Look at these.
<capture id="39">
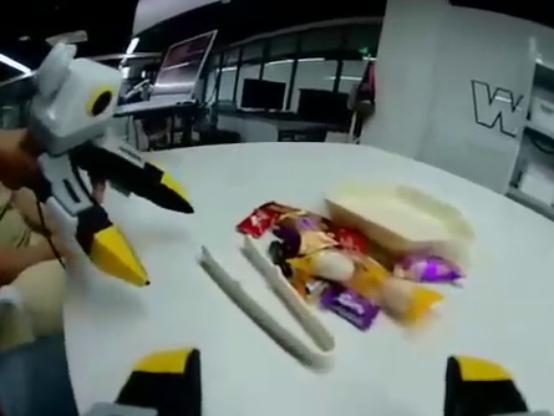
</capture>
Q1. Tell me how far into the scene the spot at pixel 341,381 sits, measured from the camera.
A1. Maybe 12.3 centimetres.

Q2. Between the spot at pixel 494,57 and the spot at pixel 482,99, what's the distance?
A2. Somewhere around 51.4 centimetres.

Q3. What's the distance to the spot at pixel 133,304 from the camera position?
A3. I'd estimate 16.5 centimetres.

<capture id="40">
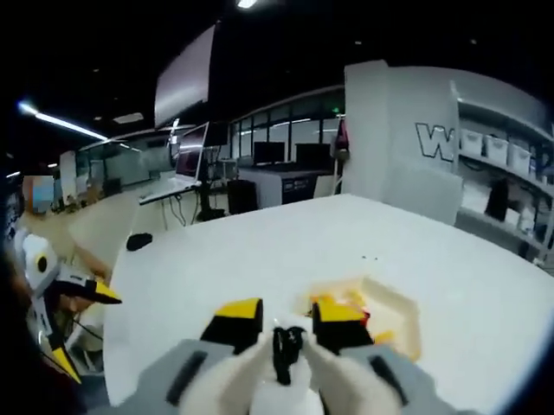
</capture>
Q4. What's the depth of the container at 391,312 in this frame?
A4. The container at 391,312 sits about 23.6 centimetres away.

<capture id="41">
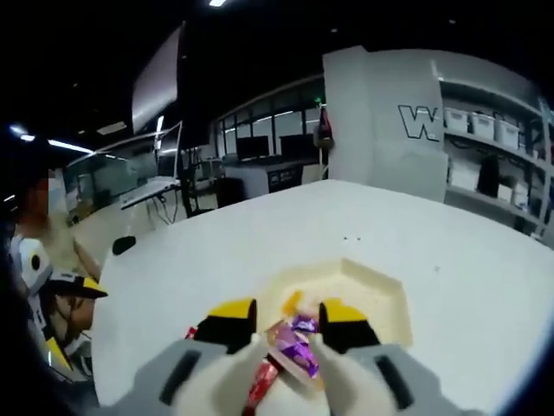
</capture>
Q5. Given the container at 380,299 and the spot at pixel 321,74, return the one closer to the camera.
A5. I'd say the container at 380,299.

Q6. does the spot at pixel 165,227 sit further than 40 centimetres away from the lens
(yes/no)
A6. yes

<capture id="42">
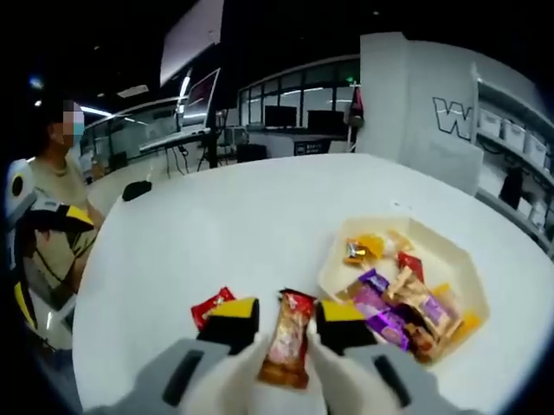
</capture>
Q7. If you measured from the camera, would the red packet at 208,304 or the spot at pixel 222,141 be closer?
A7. The red packet at 208,304 is nearer.

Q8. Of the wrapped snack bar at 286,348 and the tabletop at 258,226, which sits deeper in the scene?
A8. The tabletop, I'd say.

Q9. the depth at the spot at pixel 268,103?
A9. It's about 412.1 centimetres away.

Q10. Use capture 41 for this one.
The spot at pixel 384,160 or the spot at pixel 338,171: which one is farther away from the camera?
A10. I think the spot at pixel 338,171.

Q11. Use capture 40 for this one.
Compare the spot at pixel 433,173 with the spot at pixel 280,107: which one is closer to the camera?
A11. The spot at pixel 433,173 is the nearer one.

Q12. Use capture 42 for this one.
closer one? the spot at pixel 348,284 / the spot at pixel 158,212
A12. The spot at pixel 348,284 sits closer.

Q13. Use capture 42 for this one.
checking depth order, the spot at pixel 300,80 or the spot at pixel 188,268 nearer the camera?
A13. The spot at pixel 188,268 is closer.

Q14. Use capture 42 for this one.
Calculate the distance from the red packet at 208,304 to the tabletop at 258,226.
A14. Roughly 14.9 centimetres.

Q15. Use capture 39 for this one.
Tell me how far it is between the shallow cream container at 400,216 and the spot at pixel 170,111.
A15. Around 70.4 centimetres, point to point.

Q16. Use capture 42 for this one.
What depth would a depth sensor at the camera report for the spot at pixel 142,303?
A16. 12.9 centimetres from the camera.

